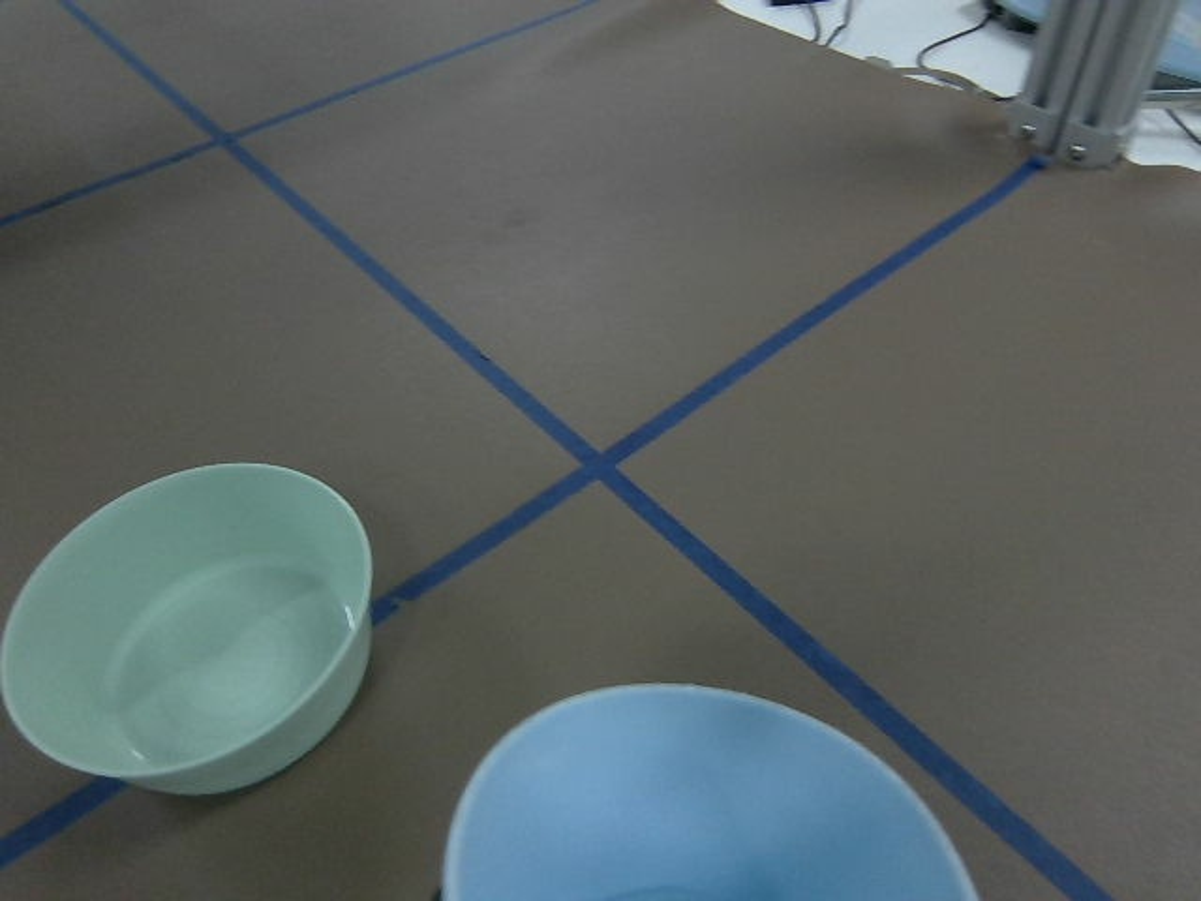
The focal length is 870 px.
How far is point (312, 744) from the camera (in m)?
0.296
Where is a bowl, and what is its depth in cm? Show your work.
Location: (184, 648)
Edge pixels: (185, 472), (185, 793)
Apparent size = 793 - 472 = 321 px
Physical size ≈ 11.8 cm
Distance = focal length * physical size / apparent size = 870 * 11.8 / 321 = 32.0 cm
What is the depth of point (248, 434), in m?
0.403
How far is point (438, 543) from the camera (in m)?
0.357
